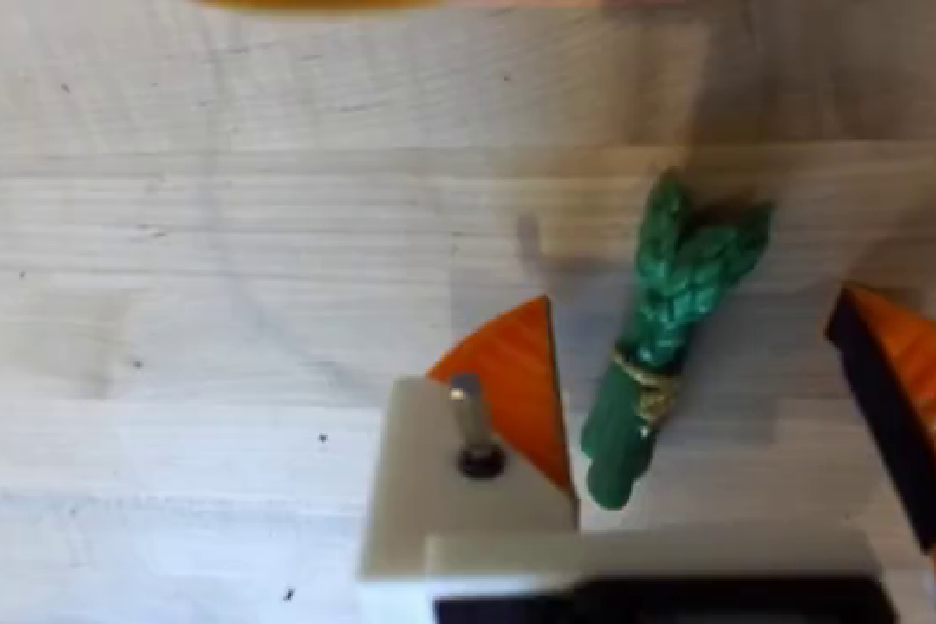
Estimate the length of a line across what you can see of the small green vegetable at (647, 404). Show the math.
Real size: about 9.6 cm
Edges: (613, 509), (710, 211)
Apparent size = sqrt((710 - 613)^2 + (509 - 211)^2) = 313 px
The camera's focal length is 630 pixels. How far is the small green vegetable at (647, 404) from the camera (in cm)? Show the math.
Depth = focal length * real size / apparent size = 630 * 9.6 / 313 = 19.3 cm
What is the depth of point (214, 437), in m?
0.239
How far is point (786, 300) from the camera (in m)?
0.194
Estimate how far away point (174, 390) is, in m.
0.234
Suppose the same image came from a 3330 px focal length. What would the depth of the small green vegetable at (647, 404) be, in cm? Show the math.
Depth = focal length * real size / apparent size = 3330 * 9.6 / 313 = 102.1 cm
